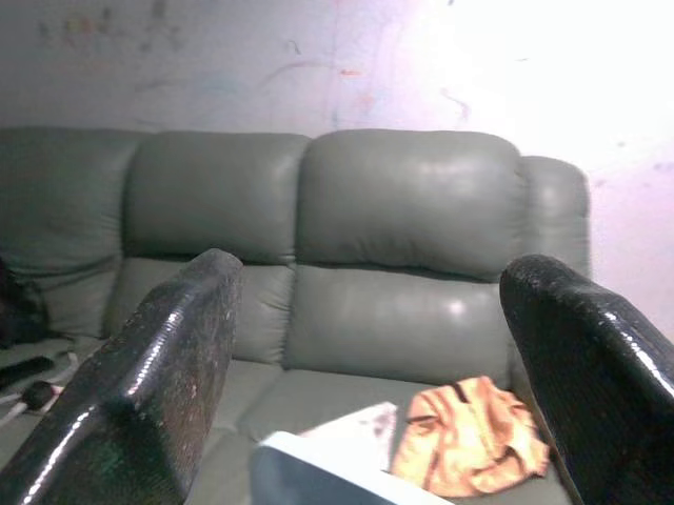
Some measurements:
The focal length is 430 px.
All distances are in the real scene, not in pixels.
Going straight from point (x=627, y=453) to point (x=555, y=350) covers 0.020 m.
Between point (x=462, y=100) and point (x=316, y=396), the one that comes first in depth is point (x=316, y=396).
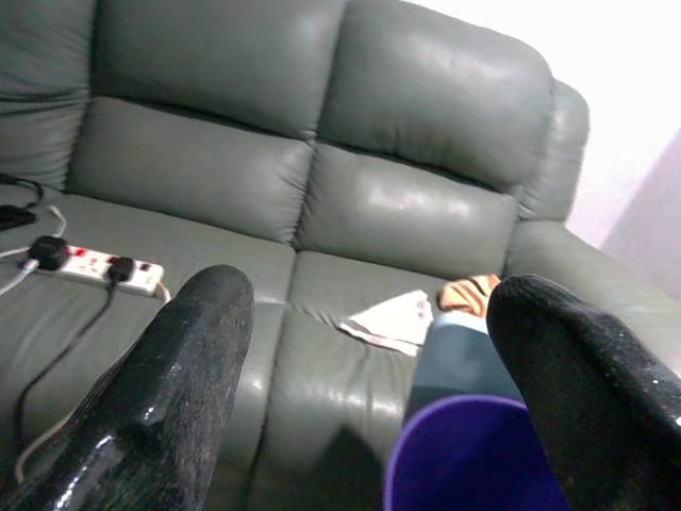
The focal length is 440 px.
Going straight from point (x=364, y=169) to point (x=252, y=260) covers 0.352 m.
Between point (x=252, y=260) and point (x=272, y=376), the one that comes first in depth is point (x=272, y=376).
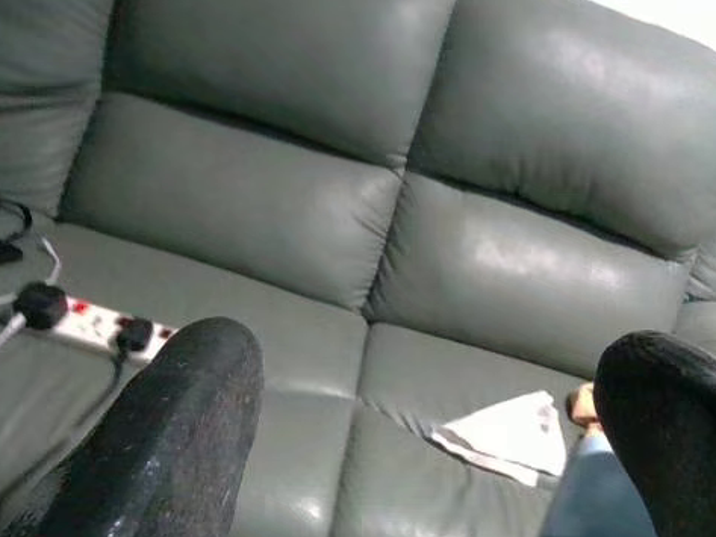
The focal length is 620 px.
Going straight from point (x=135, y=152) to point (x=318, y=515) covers 0.676 m.
